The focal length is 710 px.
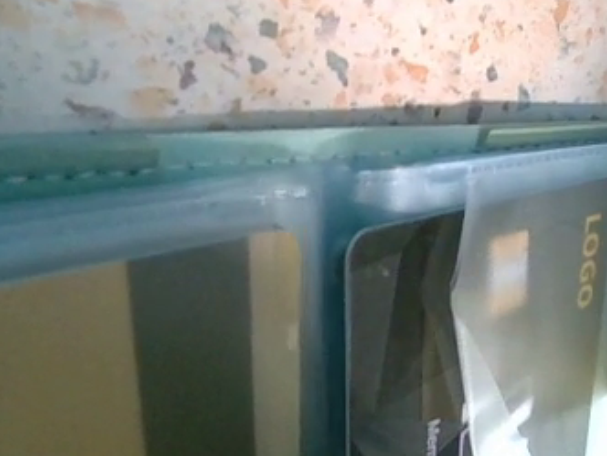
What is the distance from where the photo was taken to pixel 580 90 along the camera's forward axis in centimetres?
10.9

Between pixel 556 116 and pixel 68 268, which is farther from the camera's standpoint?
pixel 556 116

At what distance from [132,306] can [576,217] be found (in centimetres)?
6.8

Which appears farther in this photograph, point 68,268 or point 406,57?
point 406,57

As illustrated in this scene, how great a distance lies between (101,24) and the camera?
70mm

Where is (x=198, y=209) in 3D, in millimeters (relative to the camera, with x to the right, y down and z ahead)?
(-10, -2, 72)

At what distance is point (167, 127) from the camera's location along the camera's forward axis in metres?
0.076

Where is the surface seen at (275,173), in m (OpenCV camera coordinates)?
(-0.003, -0.006, 0.078)

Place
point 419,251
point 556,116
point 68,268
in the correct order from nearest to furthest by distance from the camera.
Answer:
point 68,268 < point 419,251 < point 556,116

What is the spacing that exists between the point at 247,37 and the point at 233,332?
3.1cm

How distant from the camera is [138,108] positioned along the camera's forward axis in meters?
0.074

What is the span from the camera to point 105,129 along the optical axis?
73 mm

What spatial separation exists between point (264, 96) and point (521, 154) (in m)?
0.036

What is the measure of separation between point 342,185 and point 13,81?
0.112 feet

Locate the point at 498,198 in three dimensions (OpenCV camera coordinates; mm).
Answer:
(26, -4, 92)

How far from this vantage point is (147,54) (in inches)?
2.88

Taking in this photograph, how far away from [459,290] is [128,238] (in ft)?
0.143

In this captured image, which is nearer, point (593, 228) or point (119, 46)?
point (119, 46)

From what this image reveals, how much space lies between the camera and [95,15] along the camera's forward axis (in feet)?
0.230

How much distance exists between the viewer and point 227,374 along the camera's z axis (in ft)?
0.243

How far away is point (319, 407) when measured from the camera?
0.083m

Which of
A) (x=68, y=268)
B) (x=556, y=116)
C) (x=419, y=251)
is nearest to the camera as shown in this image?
(x=68, y=268)

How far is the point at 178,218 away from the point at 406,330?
32 millimetres
